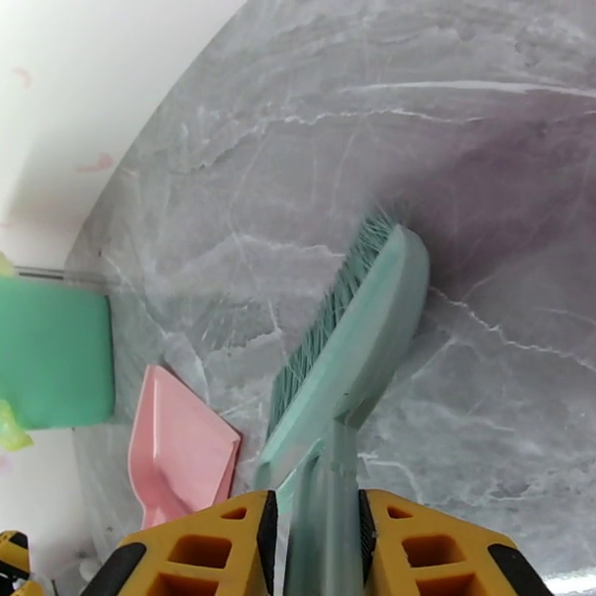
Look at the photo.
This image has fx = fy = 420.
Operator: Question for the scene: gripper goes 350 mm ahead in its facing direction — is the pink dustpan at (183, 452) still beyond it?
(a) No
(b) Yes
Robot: (a) No
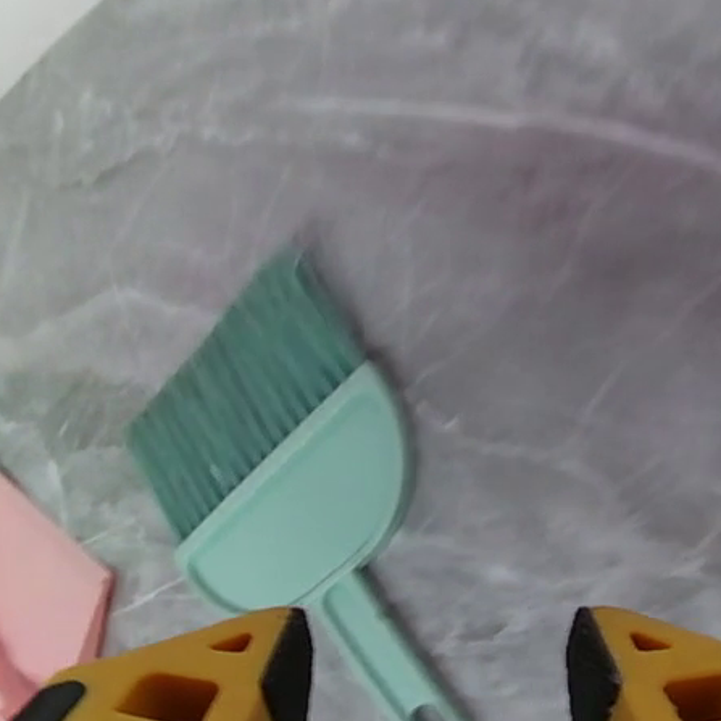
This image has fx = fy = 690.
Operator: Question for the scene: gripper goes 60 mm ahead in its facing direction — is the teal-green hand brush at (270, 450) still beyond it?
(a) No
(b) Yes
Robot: (b) Yes
